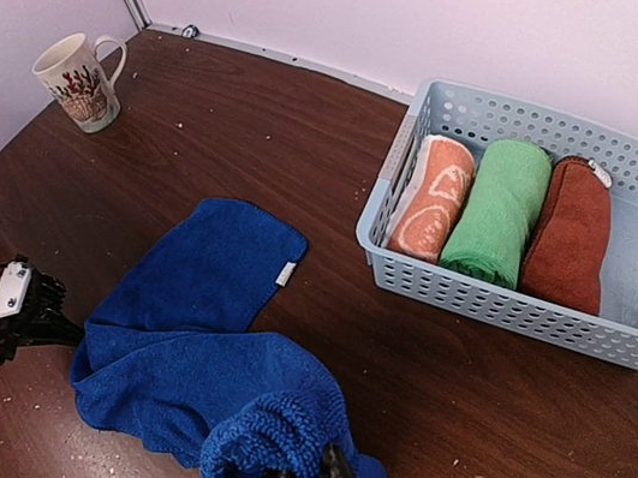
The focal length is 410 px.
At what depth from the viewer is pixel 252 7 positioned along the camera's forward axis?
1.827 ft

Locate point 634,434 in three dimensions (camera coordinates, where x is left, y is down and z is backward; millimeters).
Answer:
(-274, 165, -249)

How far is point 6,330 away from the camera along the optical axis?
0.27 metres

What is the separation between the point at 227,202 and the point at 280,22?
313 mm

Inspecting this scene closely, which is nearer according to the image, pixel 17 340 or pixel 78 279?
pixel 17 340

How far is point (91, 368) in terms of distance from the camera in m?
0.33

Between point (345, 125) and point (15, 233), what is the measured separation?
18.97 inches

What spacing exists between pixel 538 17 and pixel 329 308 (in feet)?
1.13

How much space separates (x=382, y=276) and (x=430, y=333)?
0.07 metres

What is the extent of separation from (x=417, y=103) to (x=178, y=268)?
28.3cm

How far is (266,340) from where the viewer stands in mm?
309

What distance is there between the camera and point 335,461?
0.08 metres

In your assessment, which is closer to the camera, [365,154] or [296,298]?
[296,298]

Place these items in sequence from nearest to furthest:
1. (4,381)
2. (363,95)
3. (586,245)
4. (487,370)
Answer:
(586,245), (487,370), (4,381), (363,95)

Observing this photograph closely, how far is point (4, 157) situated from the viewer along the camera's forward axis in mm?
581

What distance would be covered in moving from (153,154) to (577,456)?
22.58 inches

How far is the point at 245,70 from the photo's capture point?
22.43 inches

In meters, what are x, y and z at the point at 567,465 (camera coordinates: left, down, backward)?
(-0.203, 0.180, -0.251)

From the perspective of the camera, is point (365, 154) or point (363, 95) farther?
point (363, 95)

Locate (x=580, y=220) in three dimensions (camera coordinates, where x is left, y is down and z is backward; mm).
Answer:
(-214, -16, -286)

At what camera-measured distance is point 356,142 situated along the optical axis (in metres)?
0.46

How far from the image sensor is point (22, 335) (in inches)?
11.24

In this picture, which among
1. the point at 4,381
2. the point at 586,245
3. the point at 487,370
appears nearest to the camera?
the point at 586,245
